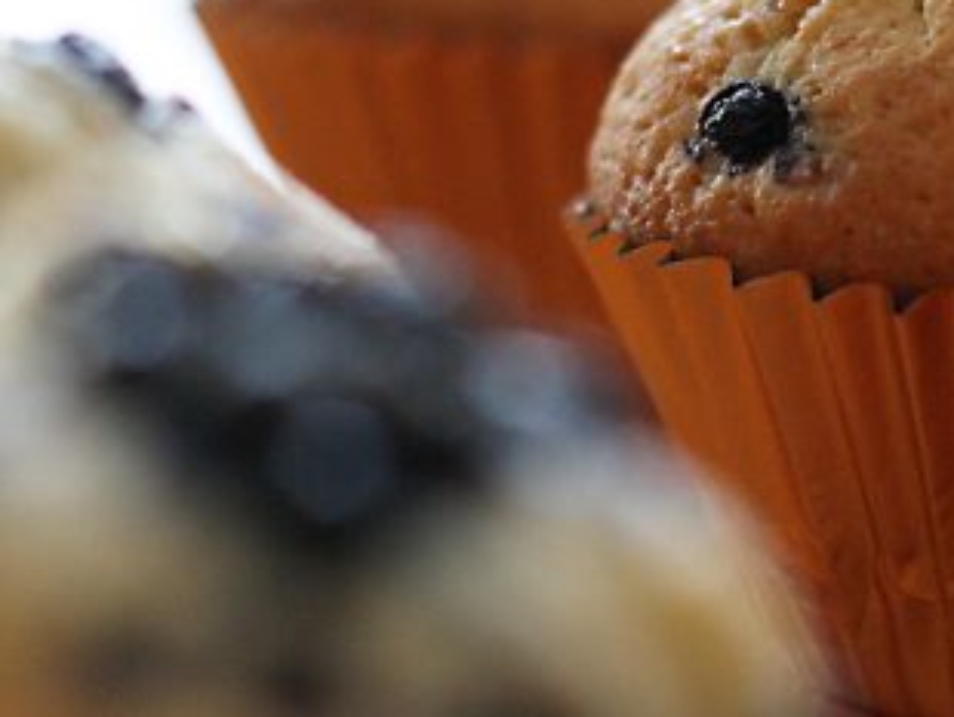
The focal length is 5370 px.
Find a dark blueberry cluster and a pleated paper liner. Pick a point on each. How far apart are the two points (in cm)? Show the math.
Dark blueberry cluster: pixel (315, 389), depth ≈ 26.0 cm
Pleated paper liner: pixel (949, 466), depth ≈ 37.5 cm
Offset across the image ≈ 3.4 cm
Depth offset = 37.5 - 26.0 = 11.5 cm
Distance = sqrt(offset across the image^2 + depth offset^2) = sqrt(3.4^2 + 11.5^2) = 12.0 cm
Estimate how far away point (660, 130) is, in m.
0.382
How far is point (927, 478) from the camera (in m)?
0.376
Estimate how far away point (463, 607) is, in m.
0.257
